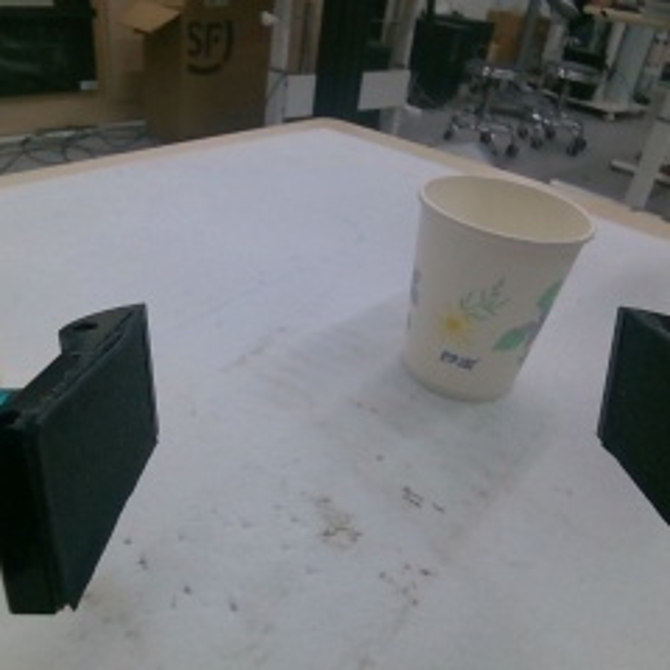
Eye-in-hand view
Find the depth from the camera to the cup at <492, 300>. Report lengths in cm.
23.1 cm

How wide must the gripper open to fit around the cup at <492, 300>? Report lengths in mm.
58 mm

